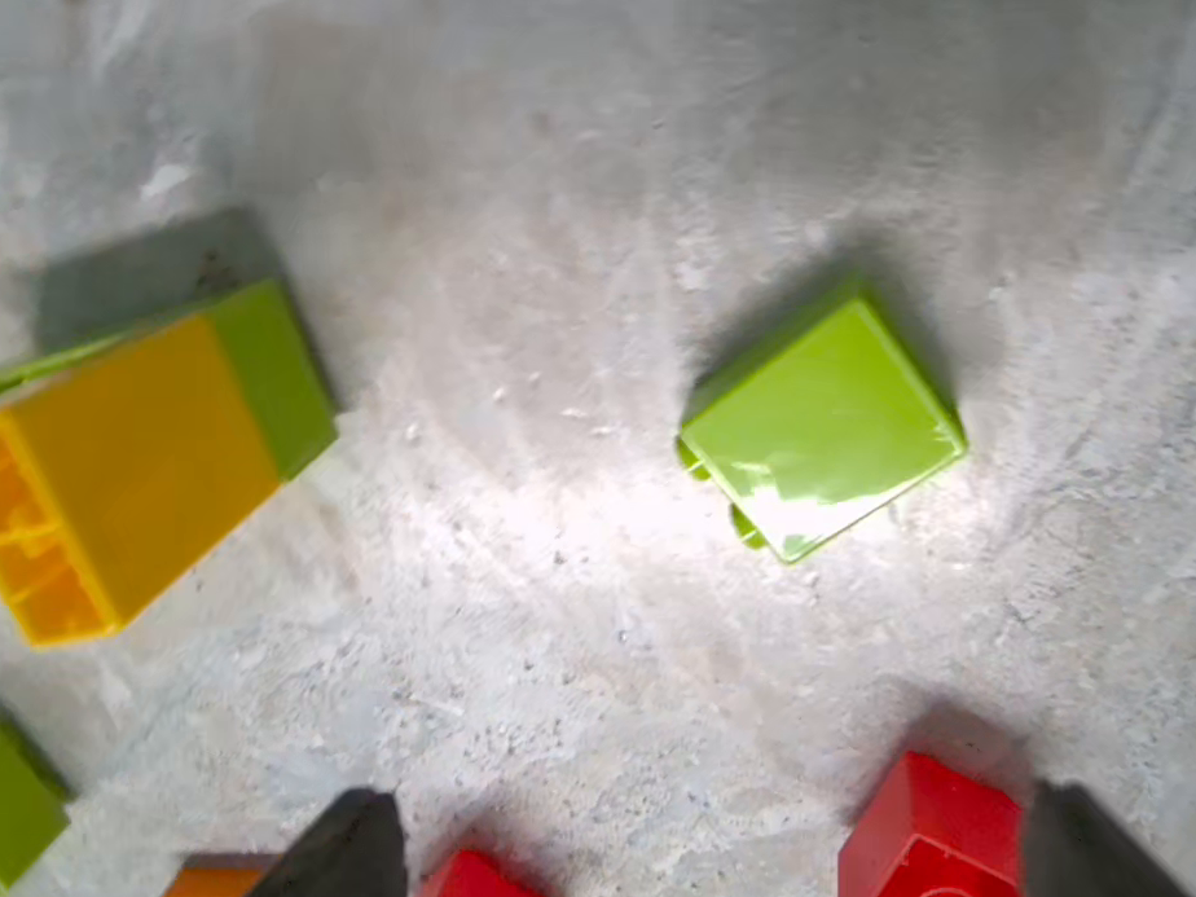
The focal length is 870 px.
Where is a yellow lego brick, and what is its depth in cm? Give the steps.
Position in the image: (97, 479)
Endpoints: (62, 374), (159, 595)
Apparent size = sqrt((159 - 62)^2 + (595 - 374)^2) = 241 px
Physical size: about 3.2 cm
Depth = focal length * physical size / apparent size = 870 * 3.2 / 241 = 11.6 cm
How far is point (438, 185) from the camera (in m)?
0.16
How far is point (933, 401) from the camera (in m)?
0.14
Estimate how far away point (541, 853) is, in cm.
20.6
